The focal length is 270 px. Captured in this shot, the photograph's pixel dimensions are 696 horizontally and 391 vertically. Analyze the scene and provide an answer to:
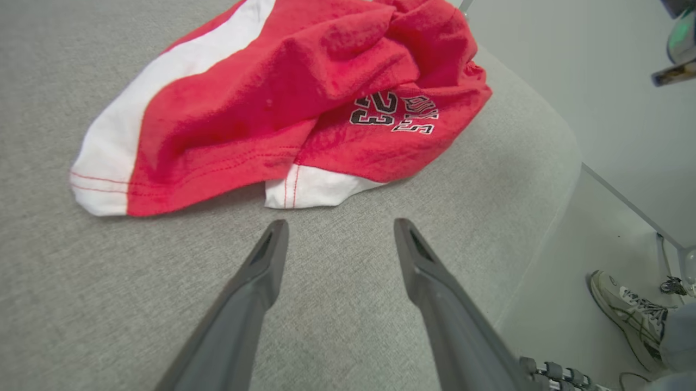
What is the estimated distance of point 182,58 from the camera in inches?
6.06

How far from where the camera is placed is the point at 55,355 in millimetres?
95

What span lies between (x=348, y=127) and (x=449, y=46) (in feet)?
0.275

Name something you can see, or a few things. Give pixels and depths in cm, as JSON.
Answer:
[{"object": "shorts", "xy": [283, 92], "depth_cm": 14.0}]

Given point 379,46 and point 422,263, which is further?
point 379,46

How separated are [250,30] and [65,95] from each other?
120 mm

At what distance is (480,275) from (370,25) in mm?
182

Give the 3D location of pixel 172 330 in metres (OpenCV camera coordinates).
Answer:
(-0.076, 0.053, 0.113)

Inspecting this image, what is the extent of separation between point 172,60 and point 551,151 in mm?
399

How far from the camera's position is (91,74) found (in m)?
0.163

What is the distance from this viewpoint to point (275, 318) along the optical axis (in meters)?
0.131

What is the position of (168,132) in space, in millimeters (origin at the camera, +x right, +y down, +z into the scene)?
(-82, -35, 120)

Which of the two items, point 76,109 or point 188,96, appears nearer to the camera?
point 188,96

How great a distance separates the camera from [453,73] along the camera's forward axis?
179mm

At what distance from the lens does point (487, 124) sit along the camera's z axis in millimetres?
304

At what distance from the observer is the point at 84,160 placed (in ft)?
0.379

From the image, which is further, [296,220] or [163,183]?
[296,220]

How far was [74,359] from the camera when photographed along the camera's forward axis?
96 millimetres
